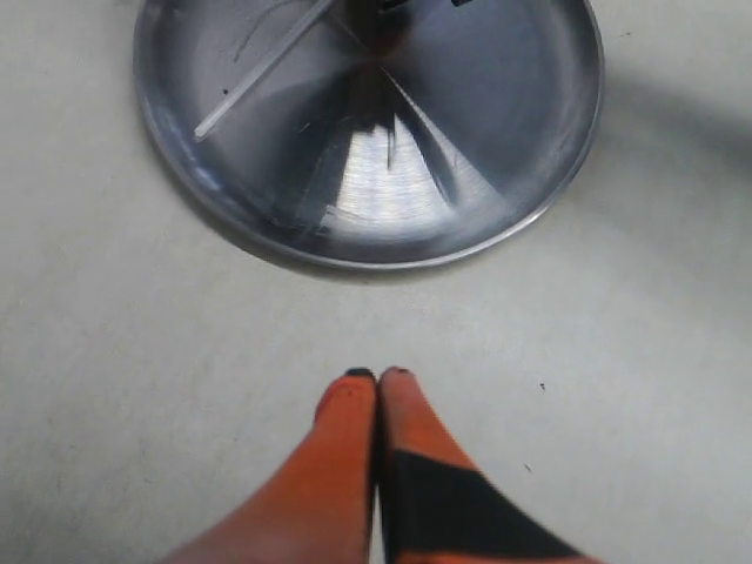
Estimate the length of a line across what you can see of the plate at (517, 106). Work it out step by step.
Actual size ~ 24.0 cm
Edge pixels: (148, 135), (592, 135)
Size in the image = 592 - 148 = 444 px
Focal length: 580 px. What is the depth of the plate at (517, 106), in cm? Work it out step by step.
Depth = focal length * actual size / size in the image = 580 * 24.0 / 444 = 31.4 cm
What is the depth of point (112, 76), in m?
0.322
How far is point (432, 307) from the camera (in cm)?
29.4
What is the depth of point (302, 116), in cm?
31.9
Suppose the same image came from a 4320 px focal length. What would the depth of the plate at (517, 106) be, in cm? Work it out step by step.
Depth = focal length * actual size / size in the image = 4320 * 24.0 / 444 = 233.5 cm
